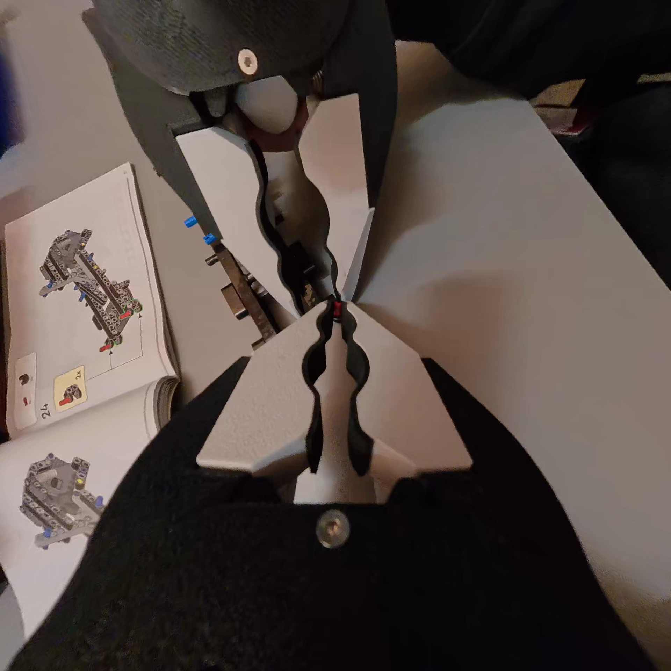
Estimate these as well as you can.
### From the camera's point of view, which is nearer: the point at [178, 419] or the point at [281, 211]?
point at [178, 419]

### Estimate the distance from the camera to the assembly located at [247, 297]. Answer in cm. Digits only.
16.9

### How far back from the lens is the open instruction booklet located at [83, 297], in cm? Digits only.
21.6

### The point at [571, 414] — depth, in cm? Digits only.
14.7

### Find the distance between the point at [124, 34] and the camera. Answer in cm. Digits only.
8.3

